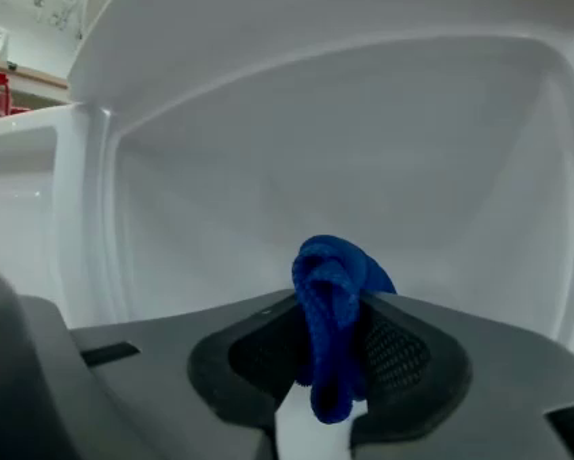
Depth to the blue cloth, please. (in cm)
9.7 cm.
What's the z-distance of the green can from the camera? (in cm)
Not found.
distance from camera to the spot at (316, 130)? (in cm)
20.3 cm.
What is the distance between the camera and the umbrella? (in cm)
Not visible.
